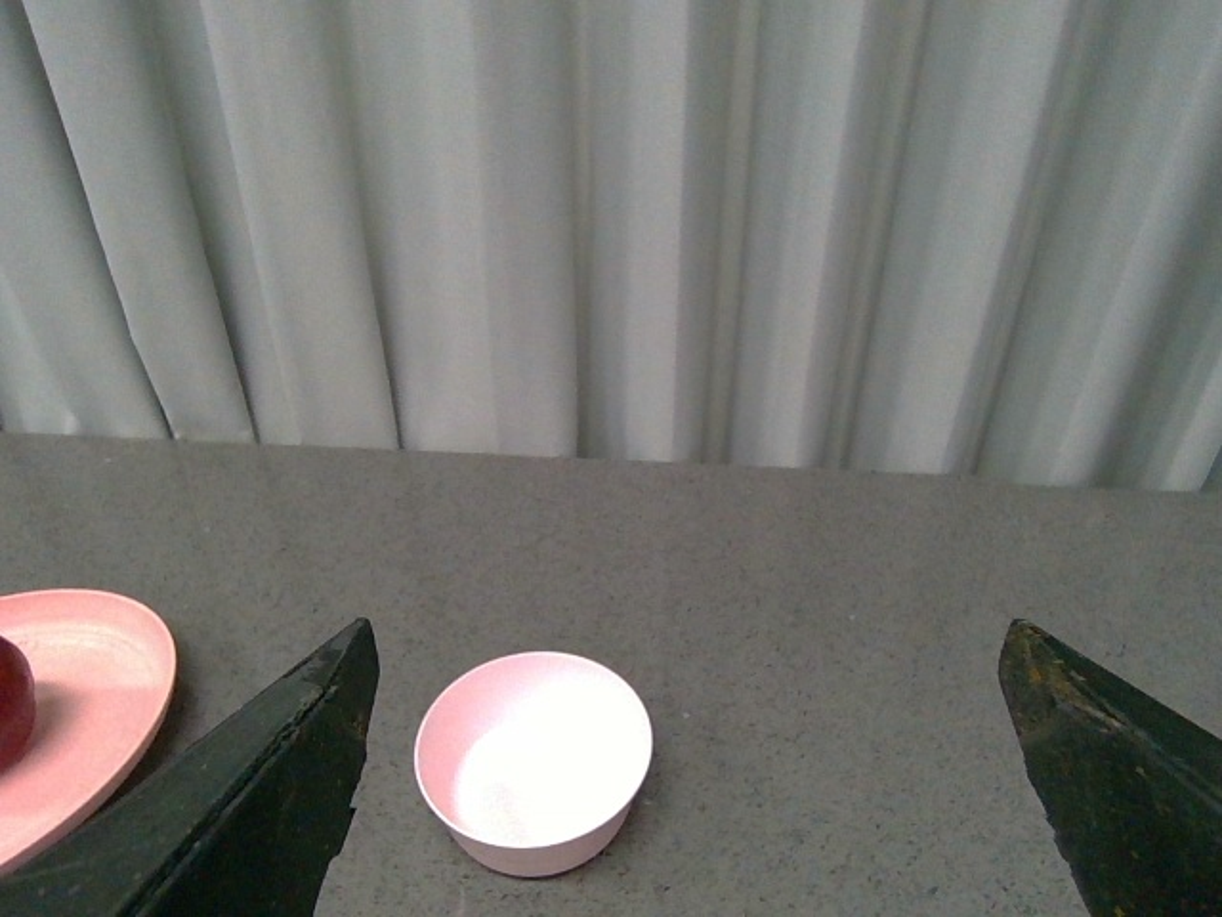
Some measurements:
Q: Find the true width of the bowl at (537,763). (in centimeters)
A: Around 12.0cm.
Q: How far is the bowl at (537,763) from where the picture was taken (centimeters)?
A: Around 42.8cm.
